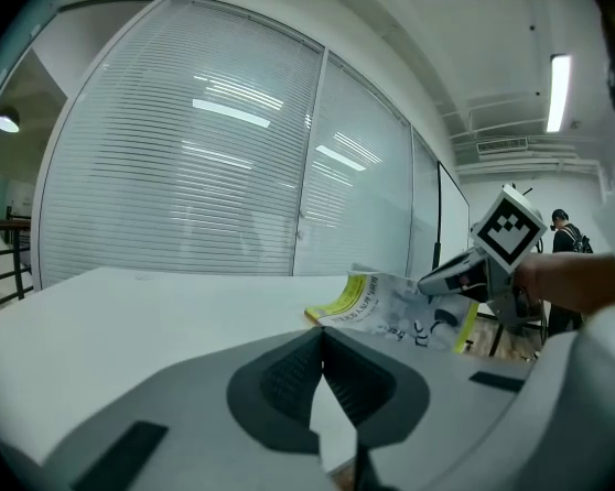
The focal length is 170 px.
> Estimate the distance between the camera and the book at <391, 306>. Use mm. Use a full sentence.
In camera coordinates, the book at <391, 306> has a depth of 265 millimetres.
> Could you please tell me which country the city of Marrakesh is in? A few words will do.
Morocco
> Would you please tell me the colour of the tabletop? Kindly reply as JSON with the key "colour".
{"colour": "white"}
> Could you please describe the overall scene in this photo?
The photo shows an indoor room with a white table in front of large glass panels with closed blinds. A gripper's dark fingers are in the foreground, and another handheld device with a black-and-white square marker is near a printed item with yellow parts on the table. A person wearing a dark cap and a backpack stands in the background on the right.
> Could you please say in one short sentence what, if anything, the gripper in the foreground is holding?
The gripper in the foreground does not appear to be holding anything.
